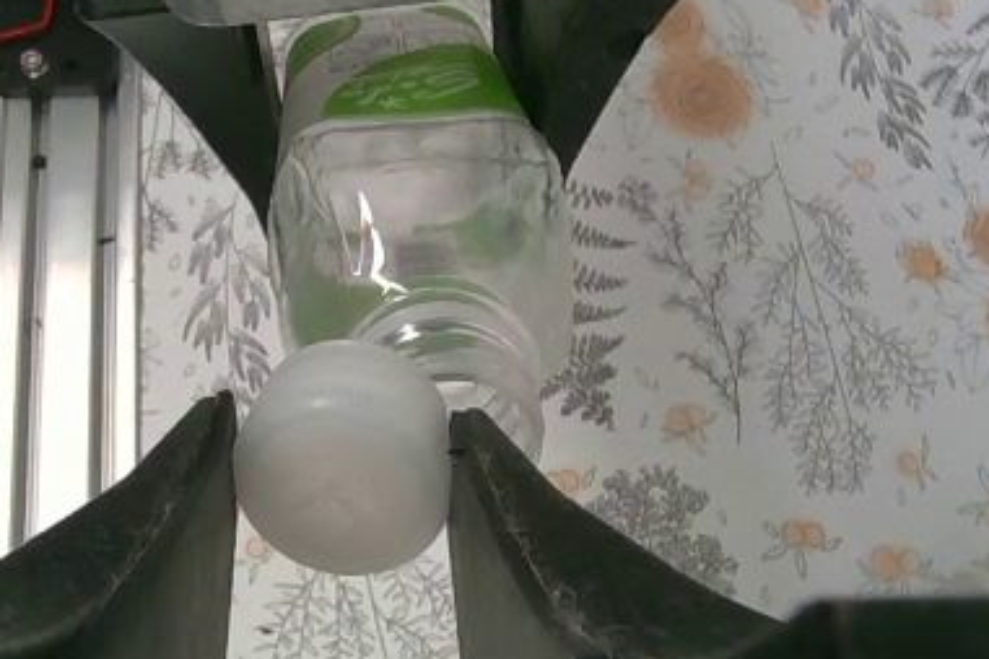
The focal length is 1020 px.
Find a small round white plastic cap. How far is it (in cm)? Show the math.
Location: (343, 460)
Opposite edges: (341, 341), (341, 574)
Span in pixels = 574 - 341 = 233 px
Physical span: about 3.3 cm
Distance from the camera = focal length * physical span / span in pixels = 1020 * 3.3 / 233 = 14.4 cm
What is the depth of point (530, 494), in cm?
10.7
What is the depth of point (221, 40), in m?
0.175
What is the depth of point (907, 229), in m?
0.445
